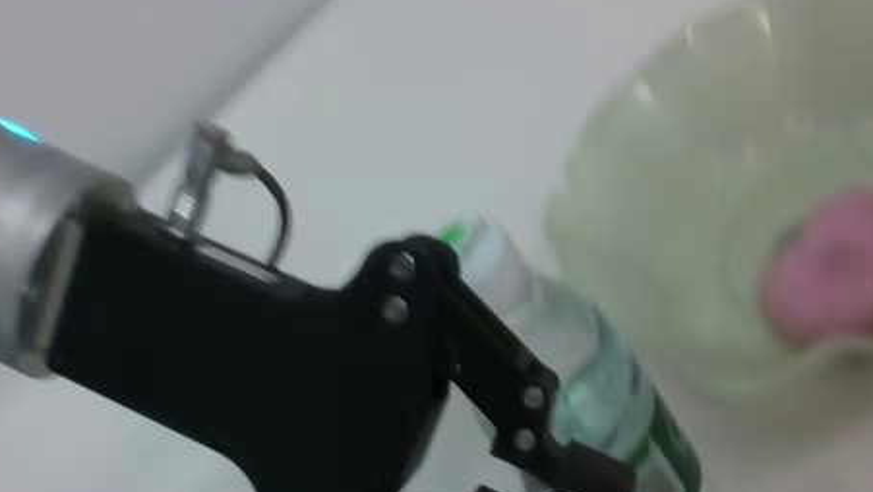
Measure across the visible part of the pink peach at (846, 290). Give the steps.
True size ≈ 5.7 cm
Opposite edges: (824, 202), (859, 341)
Apparent size = √((859 − 824)² + (341 − 202)²) = 143 px
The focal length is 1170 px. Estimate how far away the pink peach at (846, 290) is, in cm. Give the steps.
Depth = focal length × true size / apparent size = 1170 × 5.7 / 143 = 46.6 cm
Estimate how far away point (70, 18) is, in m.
0.801
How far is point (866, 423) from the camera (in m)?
0.463
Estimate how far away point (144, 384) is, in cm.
27.1
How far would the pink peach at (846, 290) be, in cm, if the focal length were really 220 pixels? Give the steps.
Depth = focal length × true size / apparent size = 220 × 5.7 / 143 = 8.8 cm
